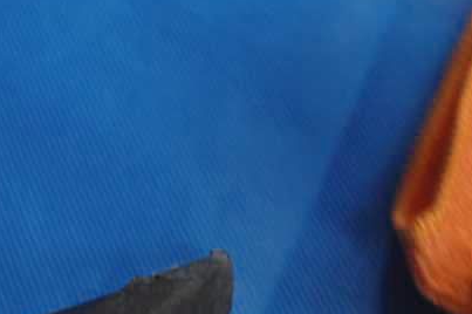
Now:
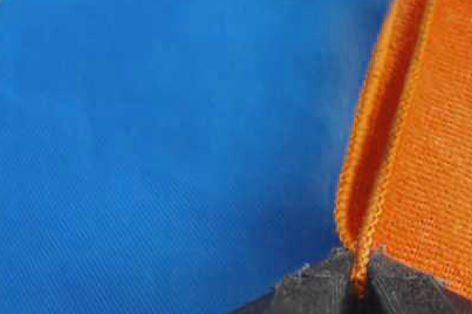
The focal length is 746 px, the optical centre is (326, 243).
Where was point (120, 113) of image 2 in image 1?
out of view
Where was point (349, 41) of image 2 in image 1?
out of view
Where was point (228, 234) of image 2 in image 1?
[216, 82]
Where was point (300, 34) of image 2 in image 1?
out of view
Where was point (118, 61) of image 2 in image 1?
out of view
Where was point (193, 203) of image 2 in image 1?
[179, 39]
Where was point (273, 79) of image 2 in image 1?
out of view
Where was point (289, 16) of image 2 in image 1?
out of view
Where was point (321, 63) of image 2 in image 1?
out of view
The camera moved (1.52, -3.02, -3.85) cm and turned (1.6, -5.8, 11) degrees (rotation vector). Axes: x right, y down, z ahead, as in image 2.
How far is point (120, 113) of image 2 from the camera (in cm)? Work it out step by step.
Same point in image 1: out of view, so can't triangulate
Depth ≈ 26.7 cm
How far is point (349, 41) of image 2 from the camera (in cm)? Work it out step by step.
Same point in image 1: out of view, so can't triangulate
Depth ≈ 26.3 cm
